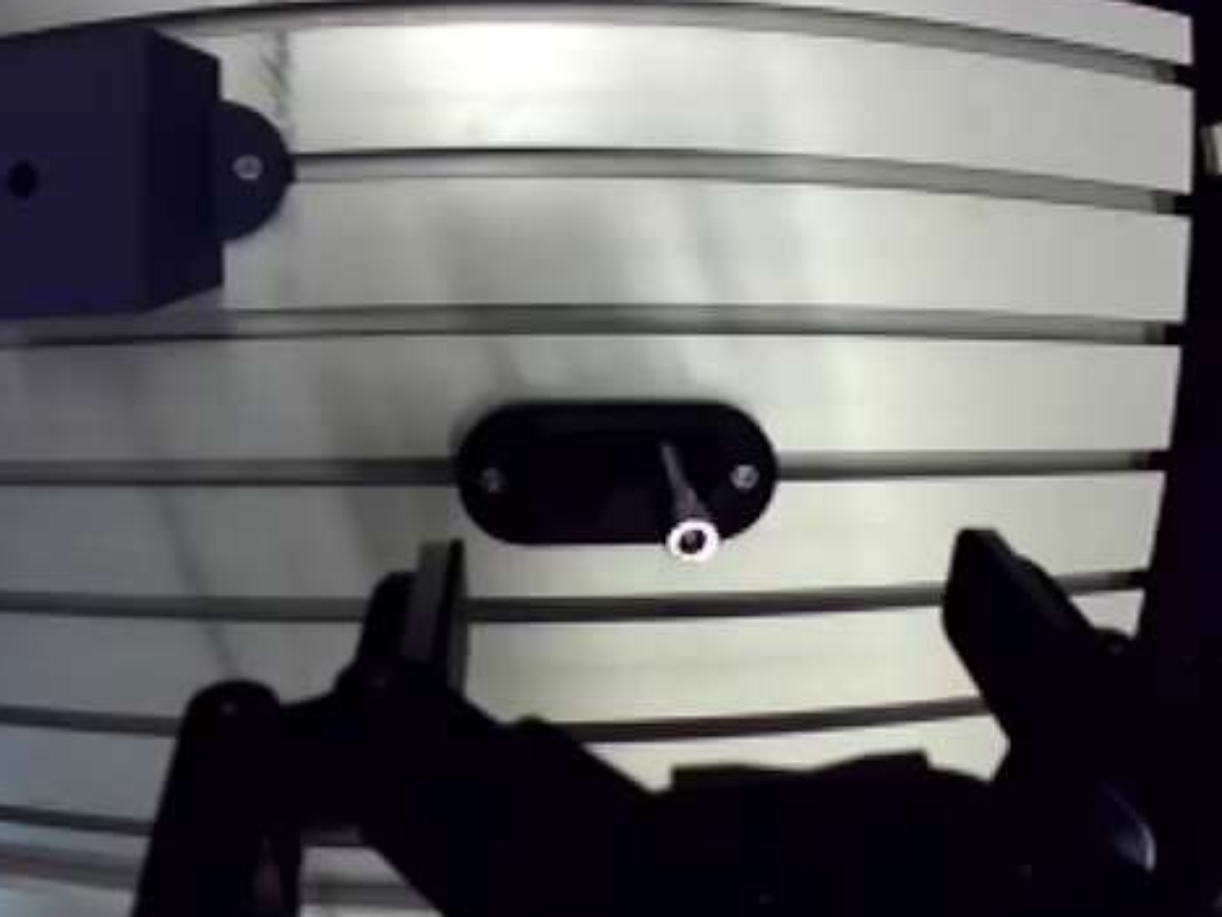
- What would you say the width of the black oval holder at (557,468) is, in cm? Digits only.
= 4.6
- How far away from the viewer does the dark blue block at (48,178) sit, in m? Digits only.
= 0.232
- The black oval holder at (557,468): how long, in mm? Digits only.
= 104
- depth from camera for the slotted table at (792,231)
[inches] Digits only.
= 12.3
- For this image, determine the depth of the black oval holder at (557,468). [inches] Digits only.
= 12.3
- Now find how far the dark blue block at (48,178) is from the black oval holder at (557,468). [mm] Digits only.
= 173
